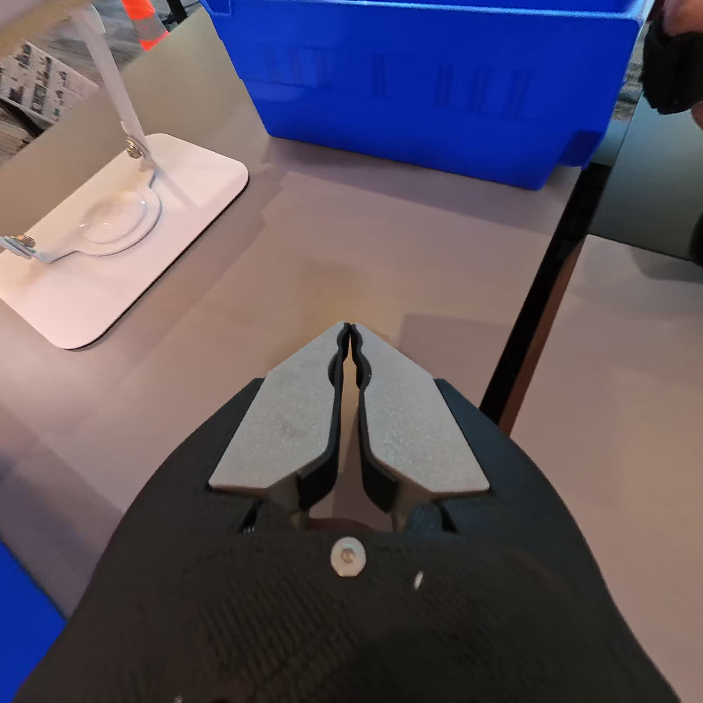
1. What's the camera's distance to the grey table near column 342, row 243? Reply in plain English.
Estimated at 23.9 cm.
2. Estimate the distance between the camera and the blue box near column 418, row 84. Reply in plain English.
That's 19.9 cm.
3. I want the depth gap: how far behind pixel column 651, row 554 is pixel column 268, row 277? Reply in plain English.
9.4 cm.
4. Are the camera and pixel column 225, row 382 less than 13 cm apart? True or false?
false
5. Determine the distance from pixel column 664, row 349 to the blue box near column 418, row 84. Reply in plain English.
Close to 23.0 cm.
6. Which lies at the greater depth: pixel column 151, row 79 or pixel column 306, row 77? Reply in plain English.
Pixel column 151, row 79 is farther.
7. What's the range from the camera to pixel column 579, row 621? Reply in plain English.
That's 4.3 cm.
